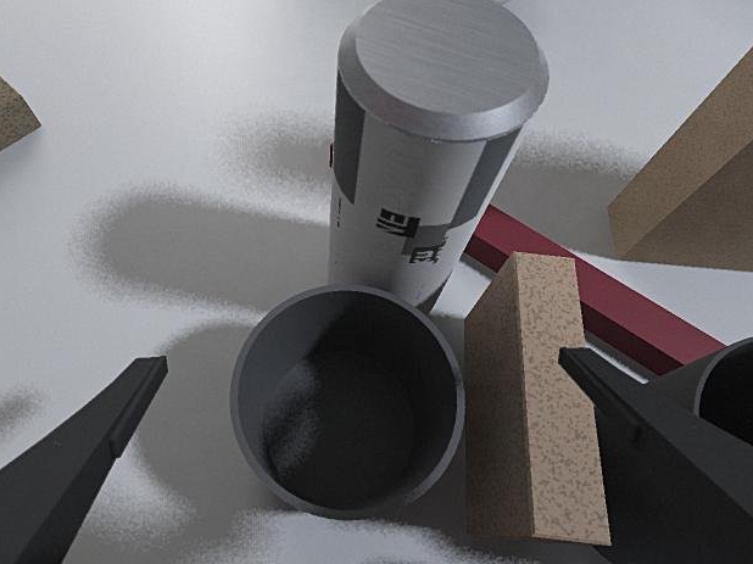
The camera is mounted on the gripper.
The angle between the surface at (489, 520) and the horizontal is 90 degrees.
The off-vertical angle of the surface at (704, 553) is 0 degrees.
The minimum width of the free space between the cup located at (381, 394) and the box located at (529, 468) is 0.015 m.
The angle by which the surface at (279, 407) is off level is 0 degrees.
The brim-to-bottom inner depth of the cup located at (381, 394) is 0.055 m.
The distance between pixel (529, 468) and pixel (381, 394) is 0.080 m.
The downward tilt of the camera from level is 63 degrees.
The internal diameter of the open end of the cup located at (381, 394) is 0.070 m.
